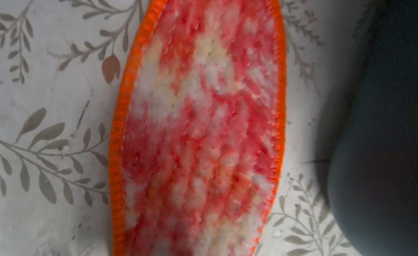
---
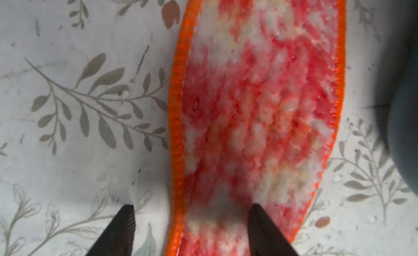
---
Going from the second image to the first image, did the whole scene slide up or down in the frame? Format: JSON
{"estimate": "down"}

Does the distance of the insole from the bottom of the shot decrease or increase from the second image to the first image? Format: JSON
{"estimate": "decrease"}

